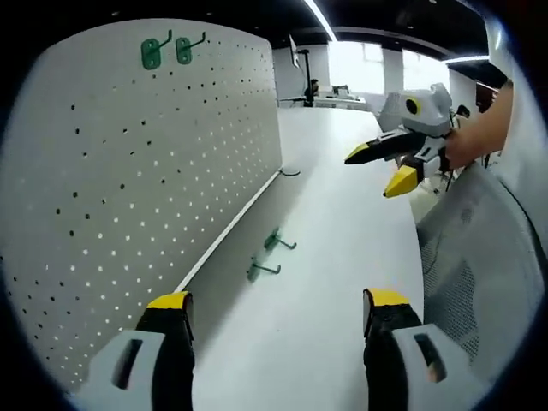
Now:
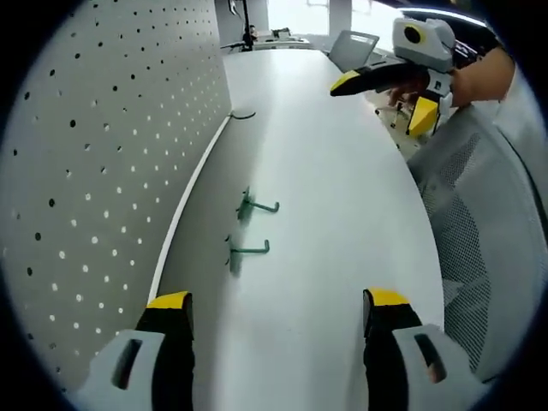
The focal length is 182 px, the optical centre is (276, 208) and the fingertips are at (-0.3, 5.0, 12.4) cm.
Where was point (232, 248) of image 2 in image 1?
[254, 264]
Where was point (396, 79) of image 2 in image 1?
[400, 149]
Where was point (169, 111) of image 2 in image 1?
[220, 154]
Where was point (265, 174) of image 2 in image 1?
[294, 220]
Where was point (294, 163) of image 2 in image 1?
[319, 216]
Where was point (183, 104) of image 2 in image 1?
[233, 150]
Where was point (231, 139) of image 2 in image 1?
[275, 192]
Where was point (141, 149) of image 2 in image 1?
[193, 177]
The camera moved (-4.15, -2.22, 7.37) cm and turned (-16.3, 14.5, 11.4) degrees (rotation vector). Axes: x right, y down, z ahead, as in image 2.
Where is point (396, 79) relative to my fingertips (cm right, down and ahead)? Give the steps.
In image 1: (400, 149)
Lens distortion: too large to triangulate
Estimated depth ≈ 14.5 cm
Right of the camera ≈ 15.3 cm
Down from the camera ≈ -16.4 cm
From the fingertips = (right, down, depth) - fingertips = (15.3, -16.4, 14.5) - (-0.3, 5.0, 12.4) = (15.6, -21.4, 2.1) cm
Between the fingers? no
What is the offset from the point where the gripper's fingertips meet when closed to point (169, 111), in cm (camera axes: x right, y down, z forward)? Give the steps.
In image 1: (220, 154)
Lens distortion: too large to triangulate
Estimated depth ≈ 16.9 cm
Right of the camera ≈ -12.9 cm
Down from the camera ≈ -11.8 cm
From the fingertips = (right, down, depth) - fingertips = (-12.9, -11.8, 16.9) - (-0.3, 5.0, 12.4) = (-12.6, -16.8, 4.5) cm
Between the fingers? no
